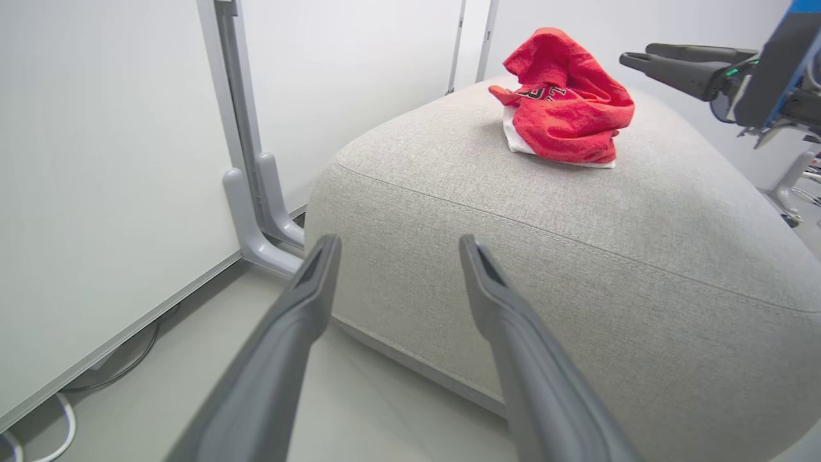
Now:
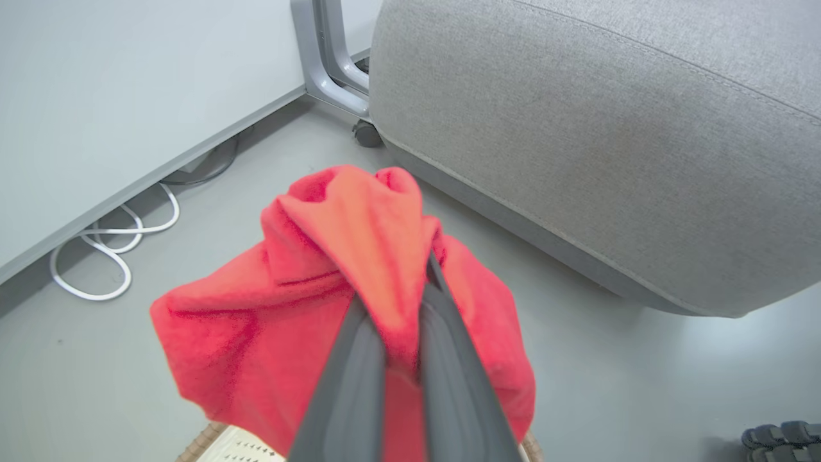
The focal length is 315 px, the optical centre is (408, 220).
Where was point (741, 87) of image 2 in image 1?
[664, 271]
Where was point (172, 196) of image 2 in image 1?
[68, 408]
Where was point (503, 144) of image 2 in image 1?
[449, 326]
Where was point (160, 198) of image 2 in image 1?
[52, 414]
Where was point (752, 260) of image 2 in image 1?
[729, 434]
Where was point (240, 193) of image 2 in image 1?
[156, 391]
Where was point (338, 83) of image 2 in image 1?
[277, 242]
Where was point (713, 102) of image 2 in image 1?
[643, 288]
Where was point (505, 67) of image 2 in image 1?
[436, 257]
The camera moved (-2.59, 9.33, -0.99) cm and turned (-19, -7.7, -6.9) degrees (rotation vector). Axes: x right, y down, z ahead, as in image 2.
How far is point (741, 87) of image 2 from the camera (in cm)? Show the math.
In image 1: (664, 271)
Lens distortion: too large to triangulate
Depth by eye ≈ 22.9 cm
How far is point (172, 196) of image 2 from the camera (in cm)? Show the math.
In image 1: (68, 408)
Lens distortion: too large to triangulate
Depth by eye ≈ 53.0 cm
